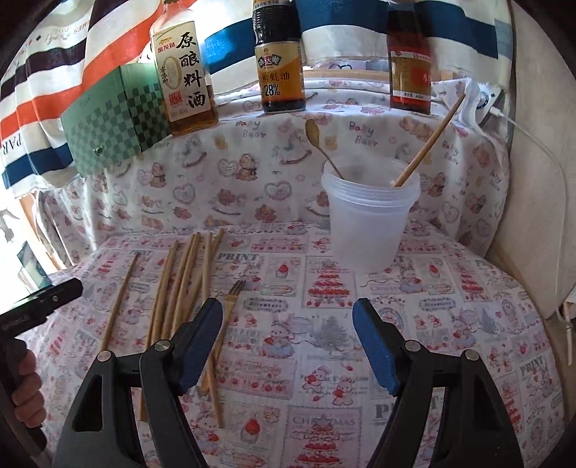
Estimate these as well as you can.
Estimate the distance that separates the spot at pixel x=235, y=186 and the spot at pixel x=296, y=253. [meters] Between the spot at pixel x=235, y=186 and the spot at pixel x=296, y=253, the distance is 0.120 meters.
How far away from the viewer does the spot at pixel x=431, y=302 sit? [meters] The estimated depth of the spot at pixel x=431, y=302 from the camera is 0.184 meters.
How far off is the spot at pixel x=229, y=289 from whoever took this picture? [meters] The spot at pixel x=229, y=289 sits 0.229 meters from the camera.
Is the spot at pixel x=185, y=295 in front of the spot at pixel x=296, y=253, as seen from the camera? (yes/no) Yes.
So which is further, the spot at pixel x=125, y=181 or the spot at pixel x=206, y=418? As for the spot at pixel x=125, y=181 and the spot at pixel x=206, y=418, the farther away is the spot at pixel x=125, y=181.
how far away is the spot at pixel x=235, y=186 from the camera in this shot
[meters] The spot at pixel x=235, y=186 sits 0.282 meters from the camera.
